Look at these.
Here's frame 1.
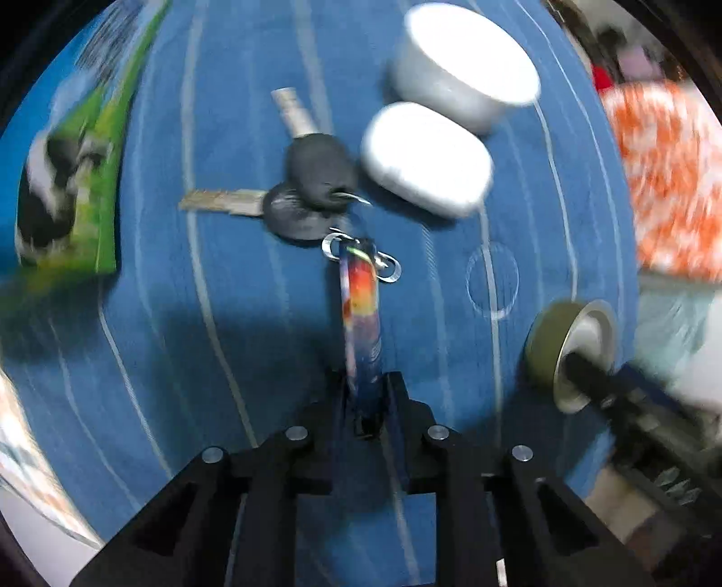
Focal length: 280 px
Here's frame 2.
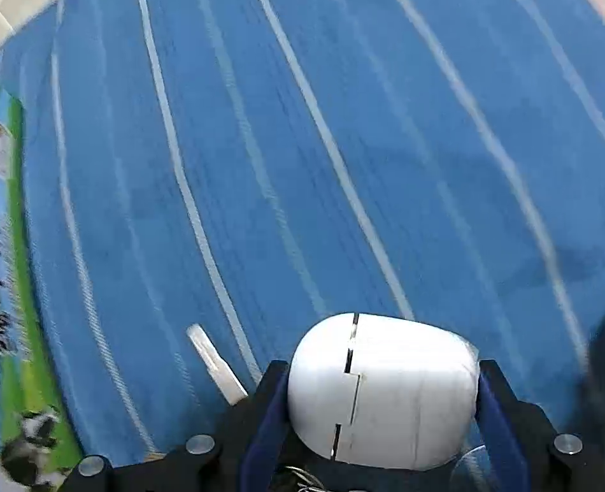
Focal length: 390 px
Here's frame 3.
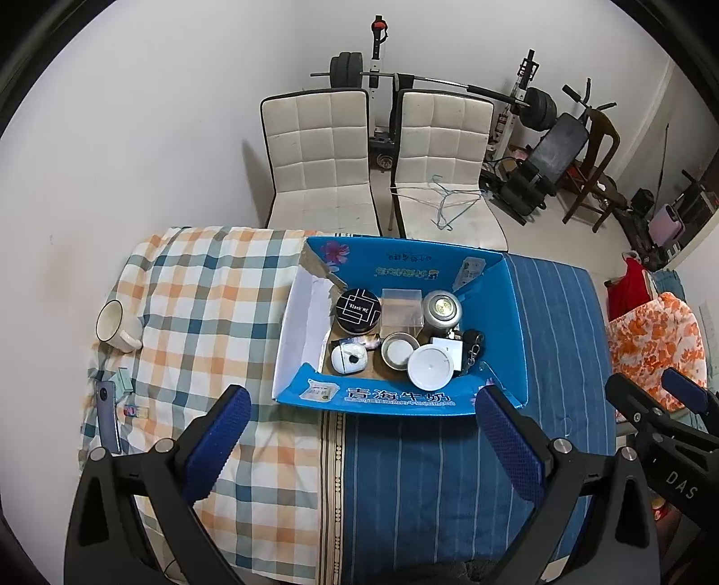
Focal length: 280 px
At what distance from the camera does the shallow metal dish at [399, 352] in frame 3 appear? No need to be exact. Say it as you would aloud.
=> forty-two centimetres
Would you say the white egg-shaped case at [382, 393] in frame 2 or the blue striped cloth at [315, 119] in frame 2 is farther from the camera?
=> the blue striped cloth
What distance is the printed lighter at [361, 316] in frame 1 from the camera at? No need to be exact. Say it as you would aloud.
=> ten centimetres
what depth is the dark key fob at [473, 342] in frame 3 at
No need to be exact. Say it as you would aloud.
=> forty-one centimetres
